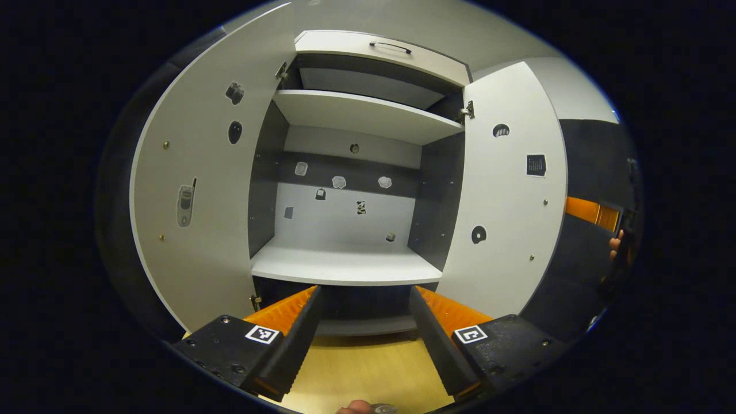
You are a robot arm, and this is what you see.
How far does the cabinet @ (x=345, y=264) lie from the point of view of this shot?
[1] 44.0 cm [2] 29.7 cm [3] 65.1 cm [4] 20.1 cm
[1]
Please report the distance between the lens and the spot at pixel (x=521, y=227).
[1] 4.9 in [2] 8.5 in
[2]
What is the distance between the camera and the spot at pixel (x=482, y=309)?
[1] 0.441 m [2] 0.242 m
[2]
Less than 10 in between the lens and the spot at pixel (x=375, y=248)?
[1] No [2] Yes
[1]
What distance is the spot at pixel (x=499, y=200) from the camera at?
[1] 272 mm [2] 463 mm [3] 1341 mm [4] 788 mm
[1]
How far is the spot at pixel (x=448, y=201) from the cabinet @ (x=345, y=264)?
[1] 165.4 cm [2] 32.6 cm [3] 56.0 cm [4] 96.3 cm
[2]
